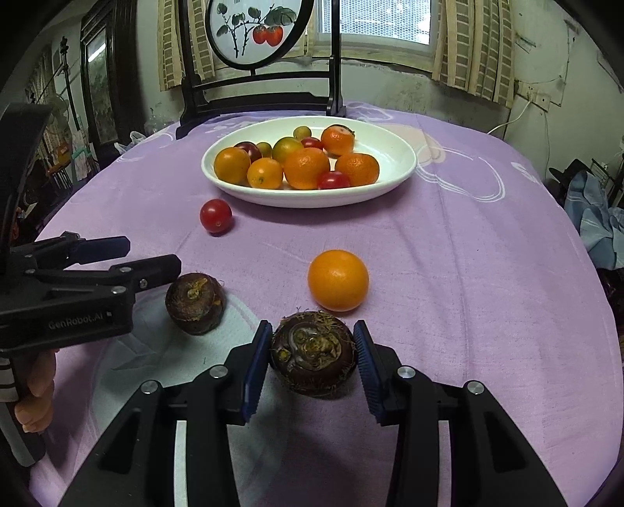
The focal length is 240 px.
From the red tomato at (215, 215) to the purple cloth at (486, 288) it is 231 mm.
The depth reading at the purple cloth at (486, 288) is 156 mm.
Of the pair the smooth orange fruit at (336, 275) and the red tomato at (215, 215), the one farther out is the red tomato.
